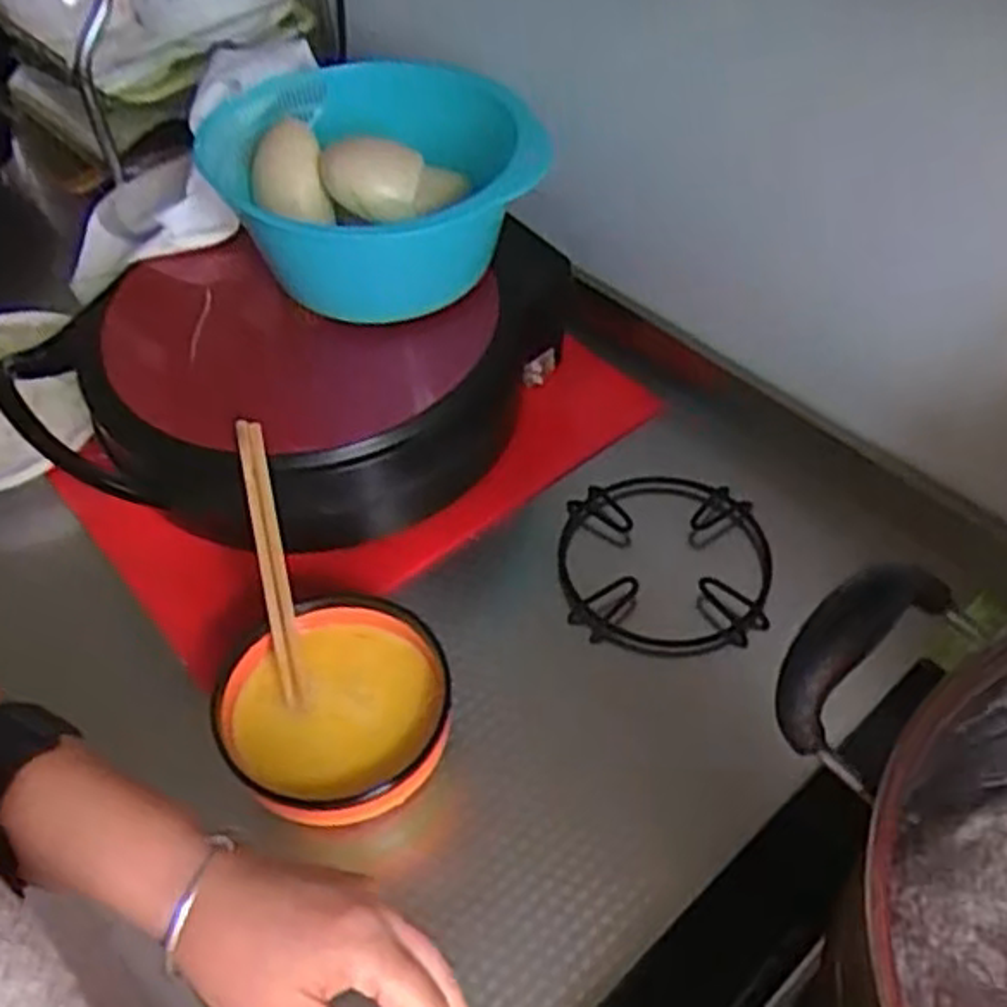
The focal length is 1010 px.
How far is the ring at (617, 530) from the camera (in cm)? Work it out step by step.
Edges: (557, 566), (773, 566)
Physical size ≈ 15.5 cm
Apparent size = 773 - 557 = 216 px
Depth = focal length · physical size / apparent size = 1010 · 15.5 / 216 = 72.5 cm
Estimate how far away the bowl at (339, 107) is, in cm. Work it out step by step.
Edges: (193, 161), (552, 161)
Physical size ≈ 26.0 cm
Apparent size = 552 - 193 = 359 px
Depth = focal length · physical size / apparent size = 1010 · 26.0 / 359 = 73.1 cm
